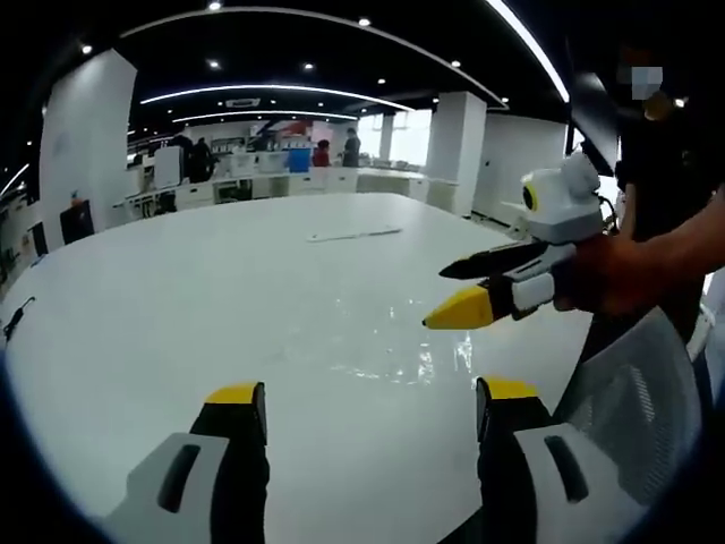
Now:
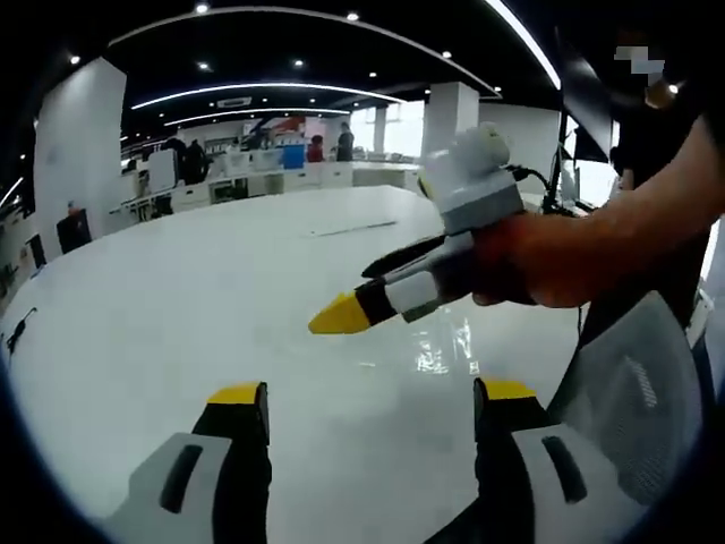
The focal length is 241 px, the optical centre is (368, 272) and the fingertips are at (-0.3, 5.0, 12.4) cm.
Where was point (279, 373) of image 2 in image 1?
[278, 375]
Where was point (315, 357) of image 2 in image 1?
[315, 360]
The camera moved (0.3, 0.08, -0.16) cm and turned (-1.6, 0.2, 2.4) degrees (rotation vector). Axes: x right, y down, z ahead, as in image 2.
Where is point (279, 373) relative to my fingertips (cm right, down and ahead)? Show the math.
Same point in image 1: (278, 375)
Lens distortion: too large to triangulate
Depth ≈ 23.4 cm
Right of the camera ≈ -9.8 cm
Down from the camera ≈ 11.0 cm
Offset = (right, down, depth) - fingertips = (-9.8, 11.0, 23.4) - (-0.3, 5.0, 12.4) = (-9.5, 6.0, 11.0) cm
Between the fingers? no
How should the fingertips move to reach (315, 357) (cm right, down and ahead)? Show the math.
Same point in image 1: (315, 360)
Lens distortion: small
Corrected for the turn = (315, 360) rotated by (1.6, -0.2, -2.4) degrees = (318, 355)
Disparity in x = 318 - 315 = 3 px, too small to triangulate
Depth ≈ 26.0 cm
Right of the camera ≈ -6.1 cm
Down from the camera ≈ 9.8 cm
Offset = (right, down, depth) - fingertips = (-6.1, 9.8, 26.0) - (-0.3, 5.0, 12.4) = (-5.8, 4.8, 13.6) cm
Between the fingers? no
